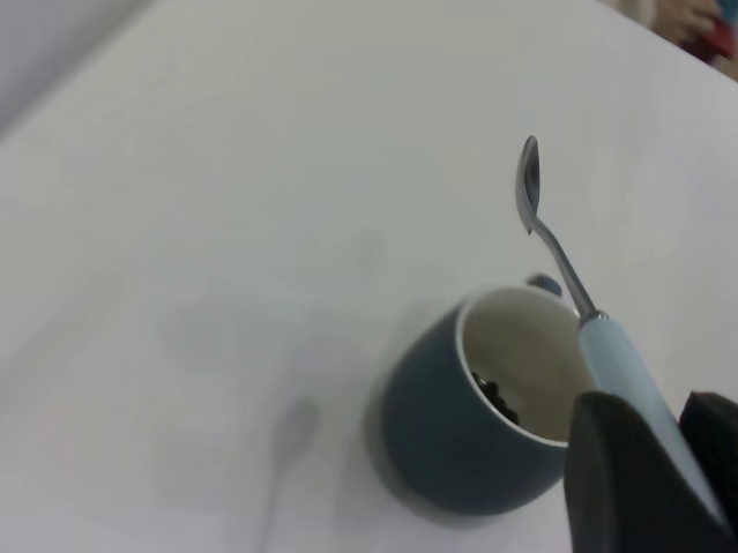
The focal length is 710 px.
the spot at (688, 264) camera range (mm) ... 573
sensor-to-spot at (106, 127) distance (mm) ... 434
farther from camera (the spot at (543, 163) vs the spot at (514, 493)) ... spot at (543, 163)
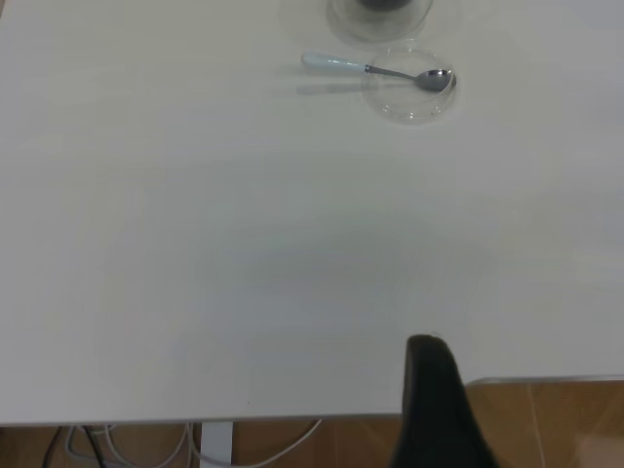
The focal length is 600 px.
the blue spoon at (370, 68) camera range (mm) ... 588
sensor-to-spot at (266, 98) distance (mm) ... 578
